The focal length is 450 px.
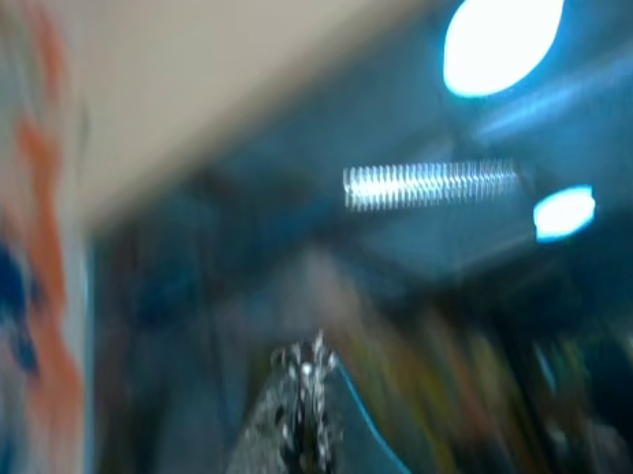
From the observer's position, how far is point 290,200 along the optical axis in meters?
2.81

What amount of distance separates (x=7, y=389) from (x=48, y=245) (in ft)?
1.21

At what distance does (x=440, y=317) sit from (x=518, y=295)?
859 millimetres

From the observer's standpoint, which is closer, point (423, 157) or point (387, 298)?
point (423, 157)

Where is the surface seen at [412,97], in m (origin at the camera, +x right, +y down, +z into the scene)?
(0.504, -0.738, 2.354)

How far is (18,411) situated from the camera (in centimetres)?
89.8

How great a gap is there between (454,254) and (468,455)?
129.1 cm

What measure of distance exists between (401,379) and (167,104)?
6.062 feet

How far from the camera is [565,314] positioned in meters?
3.47

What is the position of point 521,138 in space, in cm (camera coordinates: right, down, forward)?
(122.8, -59.2, 269.4)

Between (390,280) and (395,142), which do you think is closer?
(395,142)

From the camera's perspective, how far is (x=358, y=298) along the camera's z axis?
2673 mm

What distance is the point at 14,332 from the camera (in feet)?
3.13

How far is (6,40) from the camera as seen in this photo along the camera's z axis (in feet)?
4.17

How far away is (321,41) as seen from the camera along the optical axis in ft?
2.98

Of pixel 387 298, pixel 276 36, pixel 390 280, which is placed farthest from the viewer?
pixel 390 280

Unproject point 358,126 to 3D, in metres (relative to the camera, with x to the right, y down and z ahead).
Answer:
(0.235, -0.619, 2.482)

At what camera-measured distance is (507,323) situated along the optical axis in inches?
143.84

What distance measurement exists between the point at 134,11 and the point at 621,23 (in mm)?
2211

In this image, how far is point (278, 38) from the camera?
0.97 meters

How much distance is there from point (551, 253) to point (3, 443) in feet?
12.03

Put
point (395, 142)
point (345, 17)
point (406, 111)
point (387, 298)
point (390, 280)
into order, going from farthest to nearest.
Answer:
point (390, 280) → point (387, 298) → point (395, 142) → point (406, 111) → point (345, 17)

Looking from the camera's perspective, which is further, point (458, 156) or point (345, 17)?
point (458, 156)
